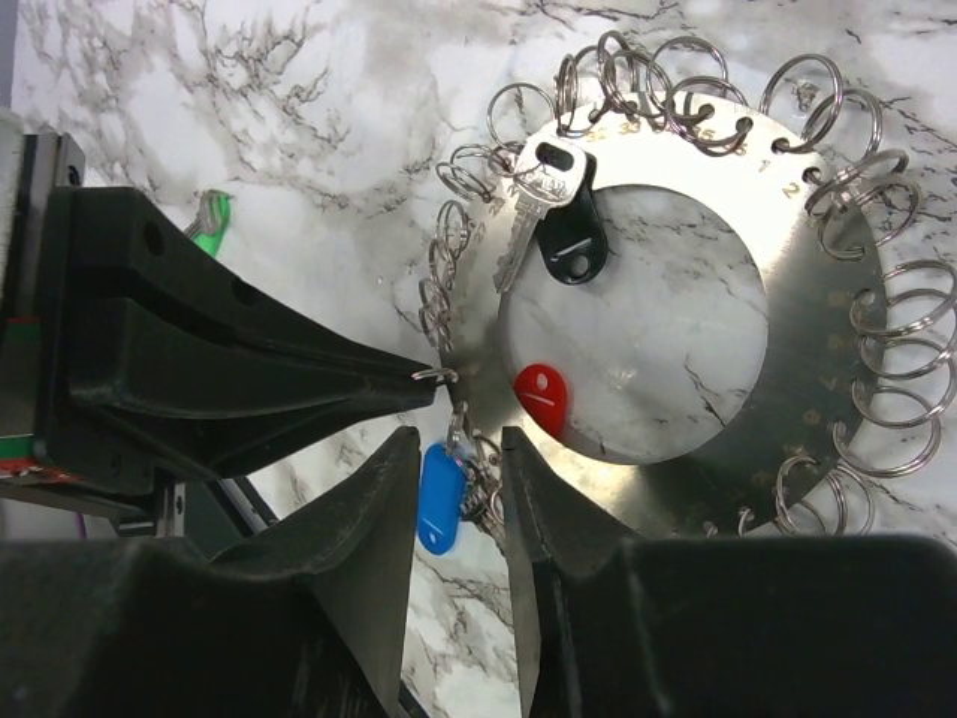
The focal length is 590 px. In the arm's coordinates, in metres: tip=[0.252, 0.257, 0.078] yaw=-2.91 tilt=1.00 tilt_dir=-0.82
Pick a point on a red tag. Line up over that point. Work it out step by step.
Red tag: pixel (540, 385)
Going straight down, the gripper lands at: (581, 411)
Error right in the picture: about -0.014 m
Error up in the picture: about 0.009 m
Picture right, in the arm's axes = (cos(yaw), sin(yaw)) = (cos(-2.91), sin(-2.91)) = (-0.973, -0.230)
Picture up, in the arm's axes = (-sin(yaw), cos(yaw)) = (0.230, -0.973)
Move = error right * picture right + error up * picture up = -0.014 * (-0.973, -0.230) + 0.009 * (0.230, -0.973) = (0.016, -0.006) m
Target = tip + move = (0.252, 0.257) + (0.016, -0.006) = (0.268, 0.251) m
Distance to move = sqrt(0.016^2 + (-0.006)^2) = 0.017 m
Lined up before moving (within 0.02 m)? 0.017 < 0.02, so yes
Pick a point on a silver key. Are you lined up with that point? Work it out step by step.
Silver key: pixel (549, 187)
Going straight down, the gripper lands at: (581, 411)
Error right in the picture: about -0.006 m
Error up in the picture: about 0.074 m
Picture right, in the arm's axes = (cos(yaw), sin(yaw)) = (cos(-2.91), sin(-2.91)) = (-0.973, -0.230)
Picture up, in the arm's axes = (-sin(yaw), cos(yaw)) = (0.230, -0.973)
Move = error right * picture right + error up * picture up = -0.006 * (-0.973, -0.230) + 0.074 * (0.230, -0.973) = (0.023, -0.071) m
Target = tip + move = (0.252, 0.257) + (0.023, -0.071) = (0.275, 0.186) m
Distance to move = sqrt(0.023^2 + (-0.071)^2) = 0.075 m
Lined up (within 0.02 m)? 0.075 >= 0.02, so no
